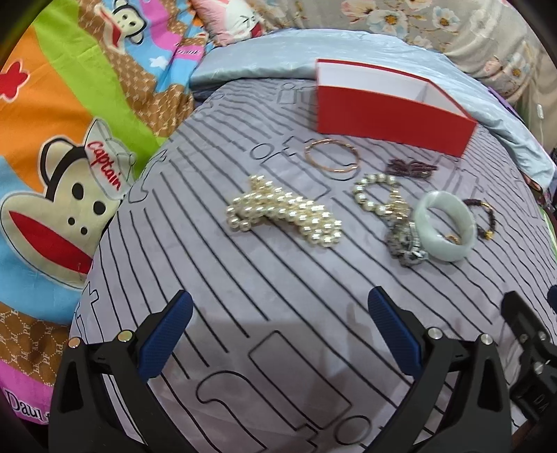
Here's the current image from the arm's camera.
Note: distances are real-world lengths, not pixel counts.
Straight-line distance, the spot at [275, 341] to the spot at [235, 127]?
Answer:
26.6 cm
What's the range from the camera to the spot at [275, 341]?
Answer:
13.1 cm
How long would a straight line from the spot at [171, 75] to the spot at [325, 214] be?
Answer:
52.3 cm
